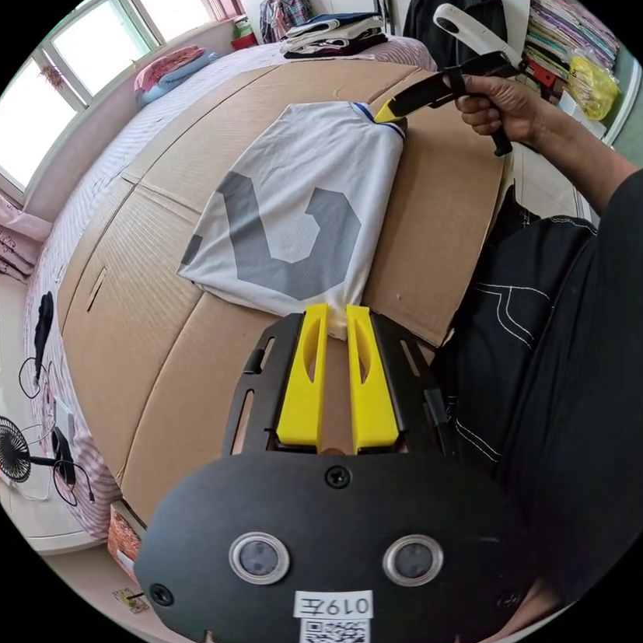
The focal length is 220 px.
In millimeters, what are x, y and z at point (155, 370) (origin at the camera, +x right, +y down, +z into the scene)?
(-265, 80, 288)

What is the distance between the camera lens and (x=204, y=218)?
284 millimetres

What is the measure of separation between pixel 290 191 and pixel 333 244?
0.358ft

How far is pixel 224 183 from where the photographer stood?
0.938 feet

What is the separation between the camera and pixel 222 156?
1.196 ft

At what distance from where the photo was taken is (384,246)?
0.26 m

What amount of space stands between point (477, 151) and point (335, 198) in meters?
0.29

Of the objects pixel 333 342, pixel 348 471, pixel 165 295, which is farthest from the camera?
pixel 165 295

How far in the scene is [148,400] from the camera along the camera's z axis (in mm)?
280

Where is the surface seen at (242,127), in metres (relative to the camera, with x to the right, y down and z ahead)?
(-0.201, -0.466, 0.385)

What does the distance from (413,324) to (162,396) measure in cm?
36.7

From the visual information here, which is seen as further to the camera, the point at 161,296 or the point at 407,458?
the point at 161,296

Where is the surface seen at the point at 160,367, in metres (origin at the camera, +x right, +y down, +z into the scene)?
(-0.252, 0.074, 0.287)

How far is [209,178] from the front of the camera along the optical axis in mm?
353

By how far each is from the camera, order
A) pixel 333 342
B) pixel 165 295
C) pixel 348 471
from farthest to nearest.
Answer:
pixel 165 295 → pixel 333 342 → pixel 348 471

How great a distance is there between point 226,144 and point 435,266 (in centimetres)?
51.6

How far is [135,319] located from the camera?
1.046 feet

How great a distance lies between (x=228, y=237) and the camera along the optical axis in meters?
0.28

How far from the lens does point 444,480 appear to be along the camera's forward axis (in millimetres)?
45

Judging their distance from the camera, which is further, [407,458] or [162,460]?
[162,460]

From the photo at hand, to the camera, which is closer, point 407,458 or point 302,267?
point 407,458

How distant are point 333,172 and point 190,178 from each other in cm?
34.6

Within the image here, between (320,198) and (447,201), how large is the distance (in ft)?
0.59
